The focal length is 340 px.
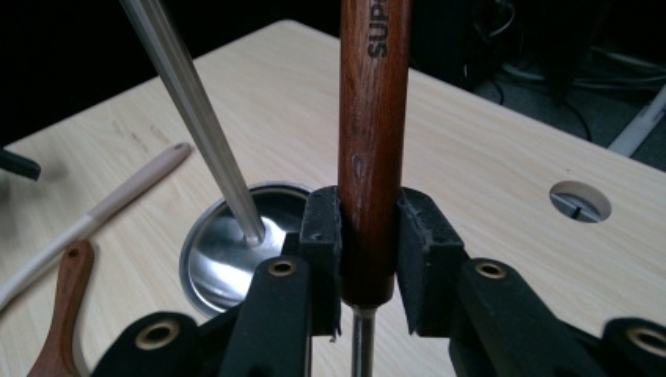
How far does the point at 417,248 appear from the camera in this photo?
0.075 metres

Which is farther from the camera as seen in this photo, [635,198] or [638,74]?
[638,74]

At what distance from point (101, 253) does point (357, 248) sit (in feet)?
1.067

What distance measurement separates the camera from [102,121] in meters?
0.463

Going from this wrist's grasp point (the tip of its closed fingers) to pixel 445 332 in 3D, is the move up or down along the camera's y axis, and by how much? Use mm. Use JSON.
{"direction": "down", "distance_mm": 25}

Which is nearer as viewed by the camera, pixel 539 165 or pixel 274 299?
pixel 274 299

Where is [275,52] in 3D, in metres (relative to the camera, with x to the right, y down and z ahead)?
(-0.091, -0.217, 0.545)

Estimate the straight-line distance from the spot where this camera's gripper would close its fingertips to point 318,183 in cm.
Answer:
24.4

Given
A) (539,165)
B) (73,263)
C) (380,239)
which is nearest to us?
(380,239)

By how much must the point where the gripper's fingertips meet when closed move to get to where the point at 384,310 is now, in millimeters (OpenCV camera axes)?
(31, 88, 151)

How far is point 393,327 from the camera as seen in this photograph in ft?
0.835

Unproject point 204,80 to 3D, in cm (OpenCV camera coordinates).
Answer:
(-19.1, -16.1, 50.9)

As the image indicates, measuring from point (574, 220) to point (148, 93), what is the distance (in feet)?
1.797

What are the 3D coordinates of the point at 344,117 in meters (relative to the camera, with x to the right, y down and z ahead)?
(0.003, -0.017, 0.084)

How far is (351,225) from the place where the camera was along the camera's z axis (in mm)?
89

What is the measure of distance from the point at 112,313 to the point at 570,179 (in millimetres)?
430

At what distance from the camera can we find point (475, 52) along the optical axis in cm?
141.2

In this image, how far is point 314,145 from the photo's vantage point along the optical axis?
393mm

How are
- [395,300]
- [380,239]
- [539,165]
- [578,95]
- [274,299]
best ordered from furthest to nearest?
[578,95] > [539,165] > [395,300] > [380,239] > [274,299]

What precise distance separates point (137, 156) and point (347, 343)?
32.8 cm

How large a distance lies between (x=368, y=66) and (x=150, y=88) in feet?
1.724

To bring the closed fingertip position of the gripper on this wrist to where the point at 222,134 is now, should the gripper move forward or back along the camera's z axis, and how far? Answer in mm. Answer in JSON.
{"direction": "forward", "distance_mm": 103}

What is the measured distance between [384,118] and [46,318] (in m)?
0.345

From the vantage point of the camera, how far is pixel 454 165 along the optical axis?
0.353 m

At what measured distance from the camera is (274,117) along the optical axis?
0.435 meters

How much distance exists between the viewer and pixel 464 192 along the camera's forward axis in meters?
0.330

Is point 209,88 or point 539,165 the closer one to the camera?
point 539,165
